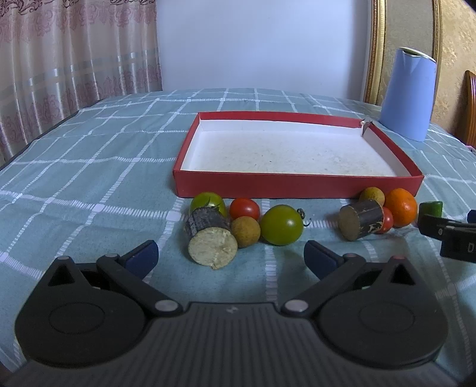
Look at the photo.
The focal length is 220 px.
depth check: the worktop vs the red tomato @ (x=244, y=208), which is farther
Reply in plain English. Of the worktop and the red tomato @ (x=244, y=208), the one sitting further away is the worktop.
Compute the depth of the big green tomato @ (x=281, y=224) in camera coordinates. Reply in plain English. The big green tomato @ (x=281, y=224) sits 16.9 cm from the camera.
Planning a pinch grasp on the big green tomato @ (x=281, y=224): how wide is it? Reply in plain English. The width of the big green tomato @ (x=281, y=224) is 3.7 cm.
Tell me which of the tan round fruit and the red tray is more distant from the lens. Reply in plain English. Looking at the tan round fruit and the red tray, the one further back is the red tray.
